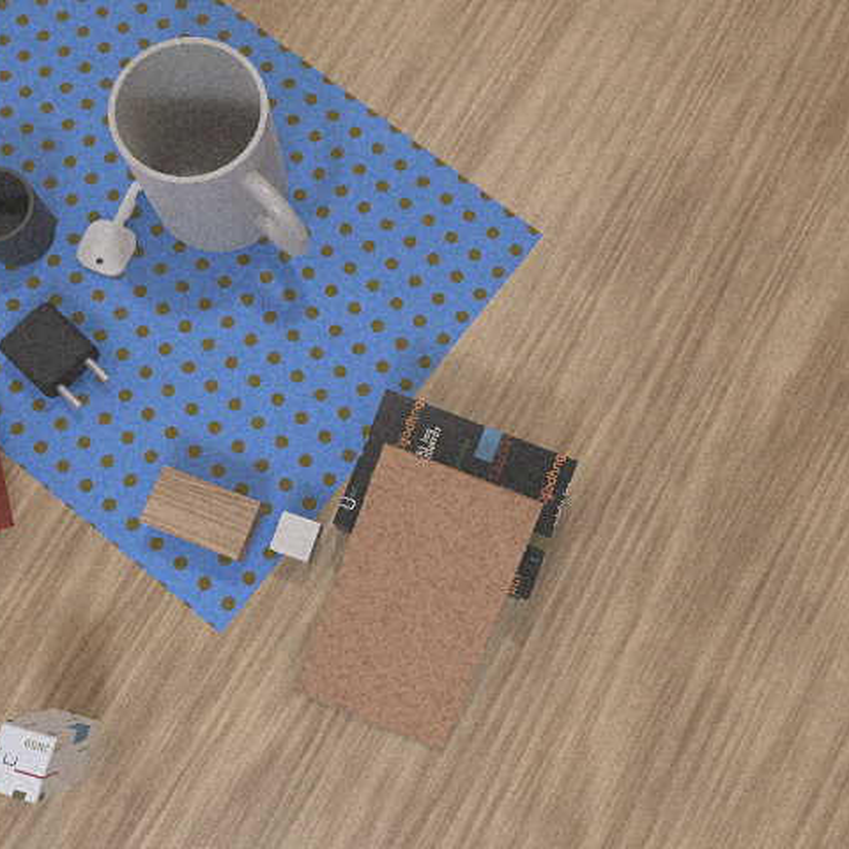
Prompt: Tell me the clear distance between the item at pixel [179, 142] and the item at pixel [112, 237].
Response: around 0.4 cm

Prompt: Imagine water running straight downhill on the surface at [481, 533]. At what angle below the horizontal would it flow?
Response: around 23°

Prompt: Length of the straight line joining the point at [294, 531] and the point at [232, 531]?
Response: around 3.0 cm

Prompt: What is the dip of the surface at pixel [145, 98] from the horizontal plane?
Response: around 90°

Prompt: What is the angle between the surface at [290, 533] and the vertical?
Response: around 90°

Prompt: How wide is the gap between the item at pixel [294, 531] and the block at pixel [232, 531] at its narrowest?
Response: around 1.2 cm

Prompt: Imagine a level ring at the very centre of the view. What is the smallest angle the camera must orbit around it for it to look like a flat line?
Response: around 78°

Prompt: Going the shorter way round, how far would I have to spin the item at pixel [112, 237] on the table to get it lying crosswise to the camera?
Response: around 68°

